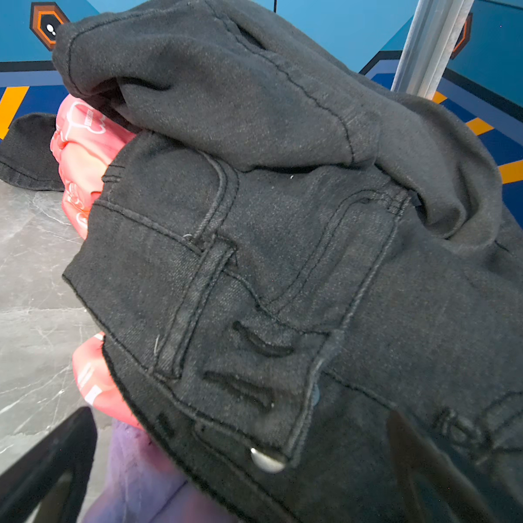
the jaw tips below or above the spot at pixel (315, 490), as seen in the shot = Above.
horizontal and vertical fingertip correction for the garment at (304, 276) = 0.032m to the right, 0.014m up.
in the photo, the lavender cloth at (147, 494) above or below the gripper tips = Below.
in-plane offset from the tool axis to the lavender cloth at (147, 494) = 0.037m to the left, 0.047m down.
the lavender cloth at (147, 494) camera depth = 0.119m.
